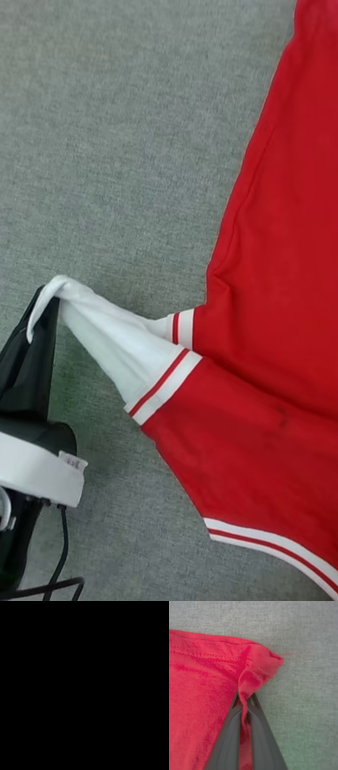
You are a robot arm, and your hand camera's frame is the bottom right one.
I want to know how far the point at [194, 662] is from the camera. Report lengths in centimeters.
10.0 centimeters

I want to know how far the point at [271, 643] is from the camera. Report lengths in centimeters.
10.4 centimeters

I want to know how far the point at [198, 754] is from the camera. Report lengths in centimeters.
9.5 centimeters

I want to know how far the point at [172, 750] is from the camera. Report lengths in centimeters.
9.5 centimeters

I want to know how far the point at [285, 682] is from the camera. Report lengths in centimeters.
10.4 centimeters

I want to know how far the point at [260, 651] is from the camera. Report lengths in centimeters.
9.9 centimeters

